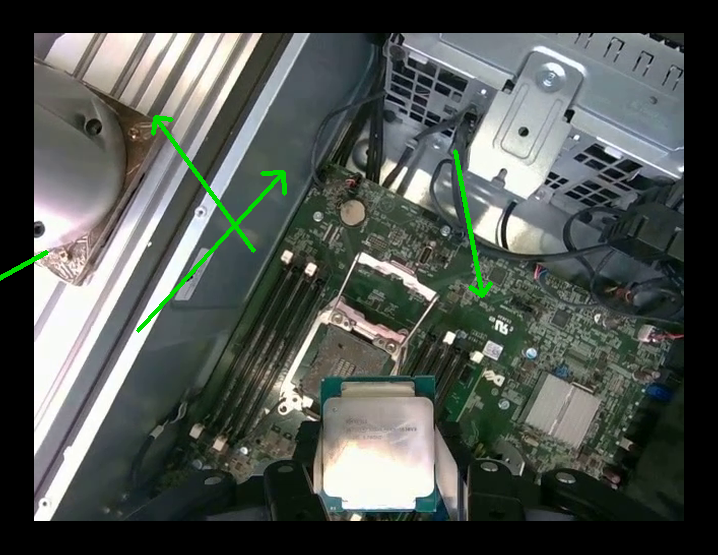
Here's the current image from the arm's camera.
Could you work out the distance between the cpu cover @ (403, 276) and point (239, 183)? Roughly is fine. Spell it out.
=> Sixteen centimetres.
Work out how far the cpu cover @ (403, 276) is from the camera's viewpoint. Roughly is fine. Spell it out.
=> Thirty-one centimetres.
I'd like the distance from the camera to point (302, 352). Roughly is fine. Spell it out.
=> Thirty-one centimetres.
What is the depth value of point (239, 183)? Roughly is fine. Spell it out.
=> Nineteen centimetres.
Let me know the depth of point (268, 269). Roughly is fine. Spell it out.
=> Thirty-two centimetres.
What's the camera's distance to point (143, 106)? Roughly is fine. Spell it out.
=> Thirty-six centimetres.
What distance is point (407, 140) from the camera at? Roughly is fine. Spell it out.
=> Thirty-four centimetres.
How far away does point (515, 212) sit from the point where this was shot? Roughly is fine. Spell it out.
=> Thirty-three centimetres.
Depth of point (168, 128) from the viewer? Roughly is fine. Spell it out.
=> Thirty-five centimetres.
